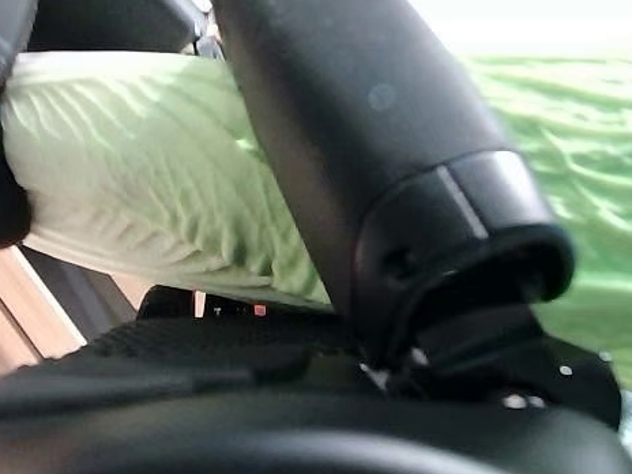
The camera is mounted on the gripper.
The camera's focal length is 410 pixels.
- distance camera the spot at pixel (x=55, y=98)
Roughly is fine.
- 110 mm.
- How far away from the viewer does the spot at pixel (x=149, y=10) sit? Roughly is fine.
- 175 mm.
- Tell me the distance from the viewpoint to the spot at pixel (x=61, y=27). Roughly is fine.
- 169 mm.
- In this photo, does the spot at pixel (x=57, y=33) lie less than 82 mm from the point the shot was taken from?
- Nope.
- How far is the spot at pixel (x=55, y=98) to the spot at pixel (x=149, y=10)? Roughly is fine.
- 91 mm.
